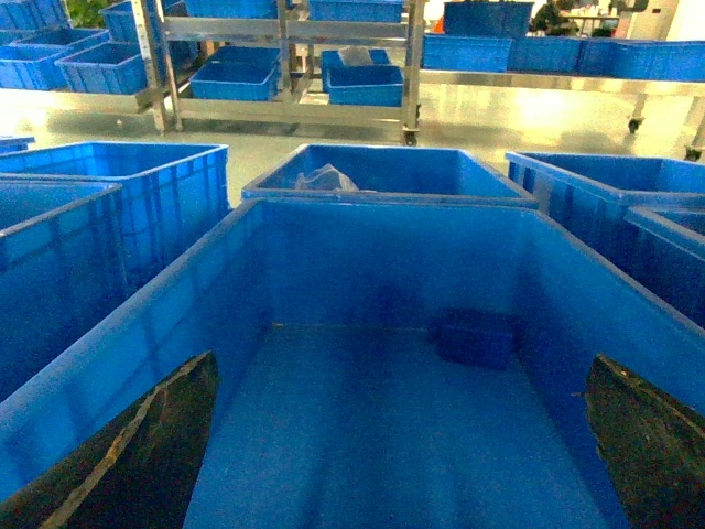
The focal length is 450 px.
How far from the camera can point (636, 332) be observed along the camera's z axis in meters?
0.283

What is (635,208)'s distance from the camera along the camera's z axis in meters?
0.493

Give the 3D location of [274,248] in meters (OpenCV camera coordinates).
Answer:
(-0.101, -0.029, 0.508)

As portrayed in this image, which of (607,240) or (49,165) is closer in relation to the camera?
(607,240)

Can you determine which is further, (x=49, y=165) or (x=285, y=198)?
(x=49, y=165)

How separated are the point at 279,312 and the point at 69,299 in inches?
8.51

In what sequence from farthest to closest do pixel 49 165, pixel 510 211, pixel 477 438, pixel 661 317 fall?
pixel 49 165
pixel 510 211
pixel 477 438
pixel 661 317

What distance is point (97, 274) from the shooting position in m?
0.490

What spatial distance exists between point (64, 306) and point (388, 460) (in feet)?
1.132

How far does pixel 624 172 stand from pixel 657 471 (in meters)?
1.022

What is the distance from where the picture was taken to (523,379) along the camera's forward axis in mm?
451

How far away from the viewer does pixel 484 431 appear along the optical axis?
1.289ft

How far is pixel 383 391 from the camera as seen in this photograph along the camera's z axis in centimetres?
44.0

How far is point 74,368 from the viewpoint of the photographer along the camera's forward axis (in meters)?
0.192

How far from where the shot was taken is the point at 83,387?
19.5 centimetres

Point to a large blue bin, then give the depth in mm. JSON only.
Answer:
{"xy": [154, 320], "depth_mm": 257}

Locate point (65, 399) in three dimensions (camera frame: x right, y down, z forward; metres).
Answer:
(-0.124, 0.053, 0.184)

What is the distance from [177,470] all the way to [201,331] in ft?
0.841
